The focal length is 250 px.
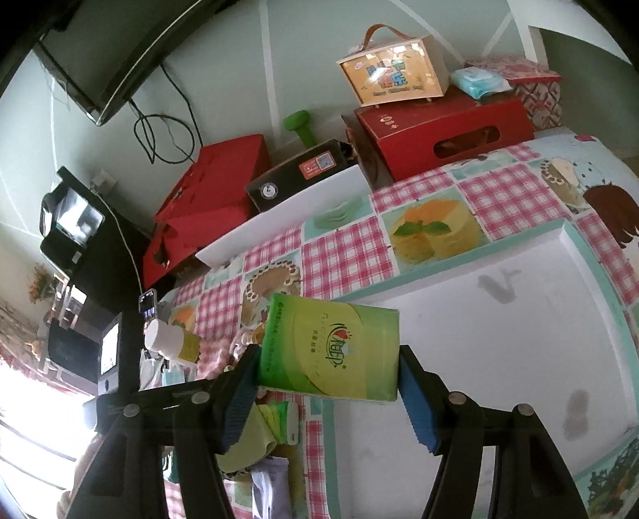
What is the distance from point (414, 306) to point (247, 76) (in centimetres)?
64.5

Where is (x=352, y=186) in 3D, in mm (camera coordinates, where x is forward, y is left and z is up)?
(410, -55, 124)

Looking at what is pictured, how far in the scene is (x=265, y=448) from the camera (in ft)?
0.623

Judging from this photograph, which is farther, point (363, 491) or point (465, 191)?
point (465, 191)

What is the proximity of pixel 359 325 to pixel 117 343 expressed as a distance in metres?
0.206

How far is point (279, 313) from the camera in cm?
11.3

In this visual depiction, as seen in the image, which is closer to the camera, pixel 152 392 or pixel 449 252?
pixel 152 392

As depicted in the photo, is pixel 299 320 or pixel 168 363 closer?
pixel 299 320

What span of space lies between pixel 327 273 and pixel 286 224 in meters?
0.175

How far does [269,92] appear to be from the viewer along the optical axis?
0.538m

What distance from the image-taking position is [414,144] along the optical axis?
384mm

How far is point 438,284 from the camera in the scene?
23.6 centimetres

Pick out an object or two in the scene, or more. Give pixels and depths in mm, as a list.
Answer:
- white tray (504, 341): 167 mm
- green tissue pack (330, 349): 102 mm

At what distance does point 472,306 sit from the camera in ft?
0.669

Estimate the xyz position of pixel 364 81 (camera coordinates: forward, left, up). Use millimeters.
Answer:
(440, -93, 391)

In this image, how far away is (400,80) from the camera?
1.297ft

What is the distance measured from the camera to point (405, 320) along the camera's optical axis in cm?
23.3

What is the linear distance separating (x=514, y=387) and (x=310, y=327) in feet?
0.603
